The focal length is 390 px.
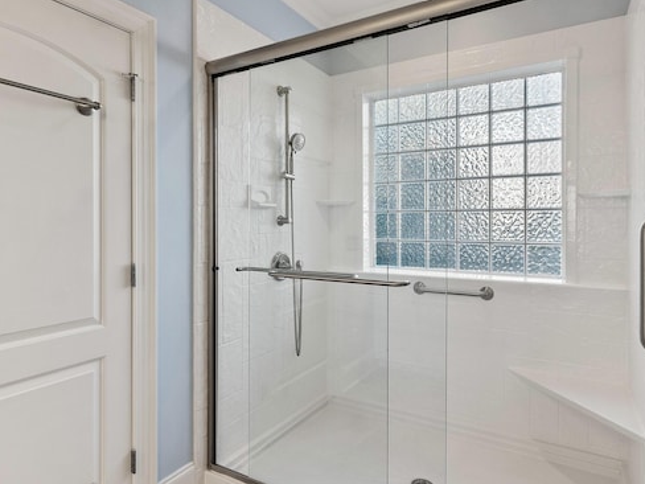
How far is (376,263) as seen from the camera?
57.4 inches

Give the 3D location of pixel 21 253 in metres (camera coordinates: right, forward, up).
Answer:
(-0.92, 1.29, -0.03)

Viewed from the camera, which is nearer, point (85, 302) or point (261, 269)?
point (85, 302)

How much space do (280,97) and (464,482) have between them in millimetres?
1993

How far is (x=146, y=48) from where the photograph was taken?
157 centimetres

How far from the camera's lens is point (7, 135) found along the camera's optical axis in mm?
1244

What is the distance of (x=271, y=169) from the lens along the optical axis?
1700 millimetres

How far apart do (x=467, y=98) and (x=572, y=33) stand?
59cm

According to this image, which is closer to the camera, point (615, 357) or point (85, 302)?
point (85, 302)

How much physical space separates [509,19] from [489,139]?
64 cm

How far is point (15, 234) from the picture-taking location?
1271 mm

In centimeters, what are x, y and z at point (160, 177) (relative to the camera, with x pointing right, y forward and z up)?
(-65, 165, 26)

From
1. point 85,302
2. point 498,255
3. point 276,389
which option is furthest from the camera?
point 498,255

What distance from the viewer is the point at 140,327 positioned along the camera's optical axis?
62.7 inches

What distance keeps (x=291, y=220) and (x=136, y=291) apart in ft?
2.16

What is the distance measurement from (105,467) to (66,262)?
0.76m

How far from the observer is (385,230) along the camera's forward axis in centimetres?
144

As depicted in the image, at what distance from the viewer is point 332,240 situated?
1531mm

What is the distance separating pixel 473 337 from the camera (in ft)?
7.07

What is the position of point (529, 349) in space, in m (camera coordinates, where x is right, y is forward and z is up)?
(1.12, 1.99, -0.58)

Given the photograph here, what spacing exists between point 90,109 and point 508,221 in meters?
2.02

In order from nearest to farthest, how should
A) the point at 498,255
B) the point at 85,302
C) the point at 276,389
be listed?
1. the point at 85,302
2. the point at 276,389
3. the point at 498,255
